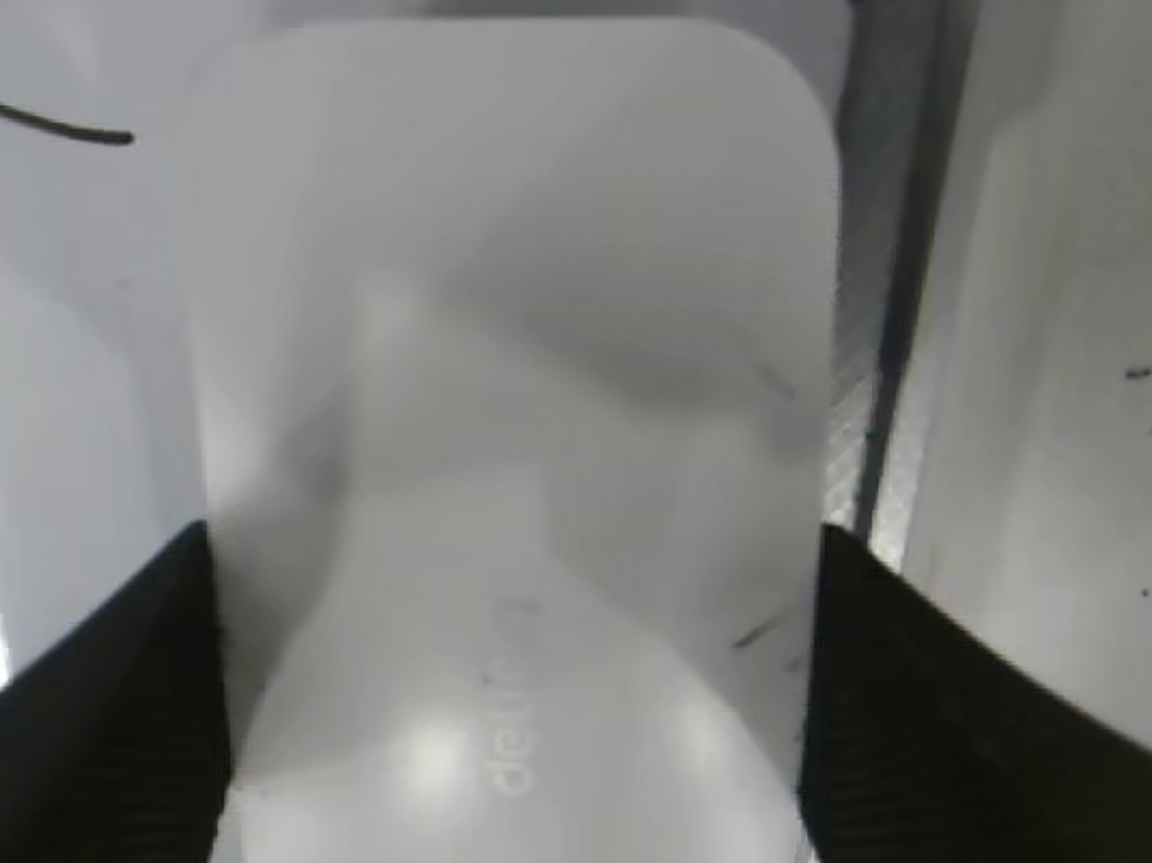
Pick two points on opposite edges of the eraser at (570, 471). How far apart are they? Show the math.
Actual span ≈ 6.0 cm
Edges: (205, 471), (821, 471)
Span in the image = 821 − 205 = 616 px
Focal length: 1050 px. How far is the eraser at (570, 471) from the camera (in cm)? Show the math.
Depth = focal length × actual span ÷ span in the image = 1050 × 6.0 ÷ 616 = 10.2 cm
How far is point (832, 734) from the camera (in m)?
0.102
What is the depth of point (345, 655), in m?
0.107
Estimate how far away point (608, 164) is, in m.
0.095
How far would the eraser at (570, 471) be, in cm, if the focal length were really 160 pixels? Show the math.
Depth = focal length × actual span ÷ span in the image = 160 × 6.0 ÷ 616 = 1.6 cm
